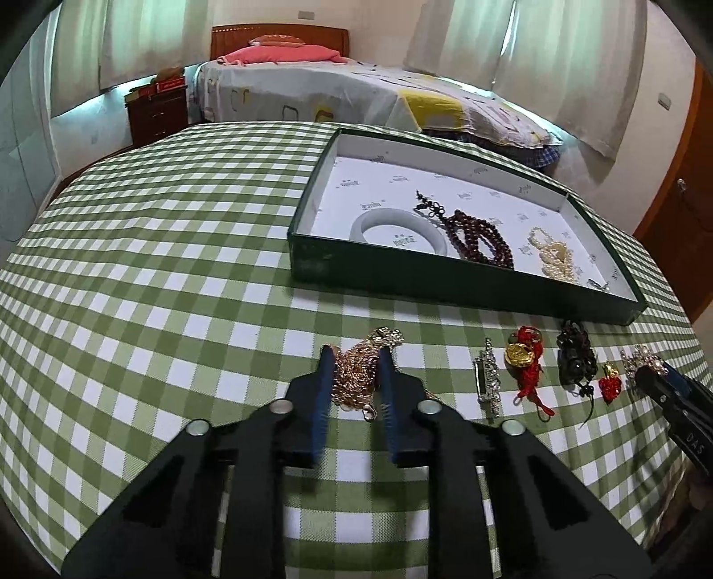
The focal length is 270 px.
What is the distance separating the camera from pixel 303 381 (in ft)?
0.296

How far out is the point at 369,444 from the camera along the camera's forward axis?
0.103 meters

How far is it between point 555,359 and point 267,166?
1.004ft

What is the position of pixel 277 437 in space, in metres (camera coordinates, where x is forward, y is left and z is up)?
(0.065, 0.022, -0.041)

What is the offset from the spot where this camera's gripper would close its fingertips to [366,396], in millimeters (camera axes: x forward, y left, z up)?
(-14, -4, -14)

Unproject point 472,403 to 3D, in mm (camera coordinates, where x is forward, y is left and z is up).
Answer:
(120, -57, -58)

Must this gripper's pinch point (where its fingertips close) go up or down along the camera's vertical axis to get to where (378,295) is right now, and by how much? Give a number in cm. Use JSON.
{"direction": "up", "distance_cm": 3.0}

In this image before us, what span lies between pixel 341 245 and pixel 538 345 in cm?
12.7

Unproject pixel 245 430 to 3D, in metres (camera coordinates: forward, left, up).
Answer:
(0.065, 0.031, -0.040)

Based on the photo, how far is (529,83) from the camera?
1035 millimetres

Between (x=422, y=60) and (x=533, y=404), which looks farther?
(x=422, y=60)

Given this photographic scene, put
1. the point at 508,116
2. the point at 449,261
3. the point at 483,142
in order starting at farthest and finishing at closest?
the point at 508,116 → the point at 483,142 → the point at 449,261

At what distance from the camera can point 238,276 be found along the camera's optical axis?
15.3cm

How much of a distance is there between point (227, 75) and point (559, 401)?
5.322 ft

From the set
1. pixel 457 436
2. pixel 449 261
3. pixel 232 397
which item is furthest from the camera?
pixel 449 261

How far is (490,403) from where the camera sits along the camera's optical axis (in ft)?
0.391

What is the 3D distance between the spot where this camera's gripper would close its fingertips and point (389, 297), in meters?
0.045

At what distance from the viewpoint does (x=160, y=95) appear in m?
1.102

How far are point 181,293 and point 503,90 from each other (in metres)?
1.933

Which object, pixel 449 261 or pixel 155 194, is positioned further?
pixel 155 194

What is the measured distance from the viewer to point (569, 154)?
3.702ft

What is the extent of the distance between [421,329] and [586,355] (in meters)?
0.129

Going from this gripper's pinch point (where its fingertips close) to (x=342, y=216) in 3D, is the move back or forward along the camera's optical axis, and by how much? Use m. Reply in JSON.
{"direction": "forward", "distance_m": 0.074}

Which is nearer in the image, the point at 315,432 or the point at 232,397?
the point at 315,432

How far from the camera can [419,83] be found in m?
0.715

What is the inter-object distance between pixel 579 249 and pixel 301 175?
32.6 cm

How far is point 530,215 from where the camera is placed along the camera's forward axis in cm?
27.2
